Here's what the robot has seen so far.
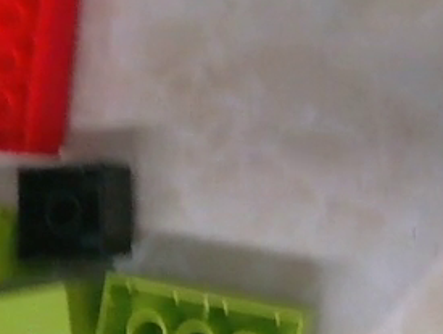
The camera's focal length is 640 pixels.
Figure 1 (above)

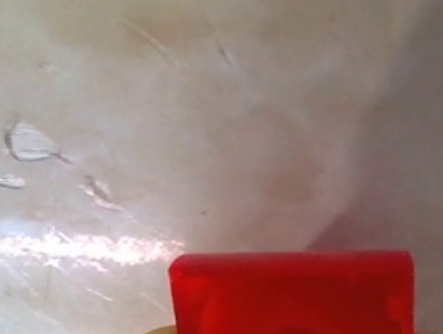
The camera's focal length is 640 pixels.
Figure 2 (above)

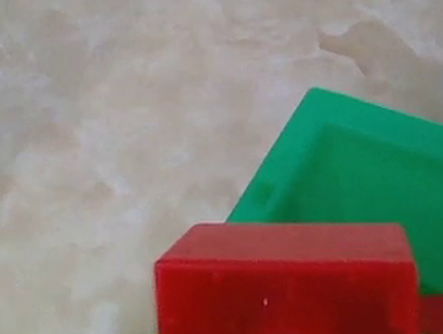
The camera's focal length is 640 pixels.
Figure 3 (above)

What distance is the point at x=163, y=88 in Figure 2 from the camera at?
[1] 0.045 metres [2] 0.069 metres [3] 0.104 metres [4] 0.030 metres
3

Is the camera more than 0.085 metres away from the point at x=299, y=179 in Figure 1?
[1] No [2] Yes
2

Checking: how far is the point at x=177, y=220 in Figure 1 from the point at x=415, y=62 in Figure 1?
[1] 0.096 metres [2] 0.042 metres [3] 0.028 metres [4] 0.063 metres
1

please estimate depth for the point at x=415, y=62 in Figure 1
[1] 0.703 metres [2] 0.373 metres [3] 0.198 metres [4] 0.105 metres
3

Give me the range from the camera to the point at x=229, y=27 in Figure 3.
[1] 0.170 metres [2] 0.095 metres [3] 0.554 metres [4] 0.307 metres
4

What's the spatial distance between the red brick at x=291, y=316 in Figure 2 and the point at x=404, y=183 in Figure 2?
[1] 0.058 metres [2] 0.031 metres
2

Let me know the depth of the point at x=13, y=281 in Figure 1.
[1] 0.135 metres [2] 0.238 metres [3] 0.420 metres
2

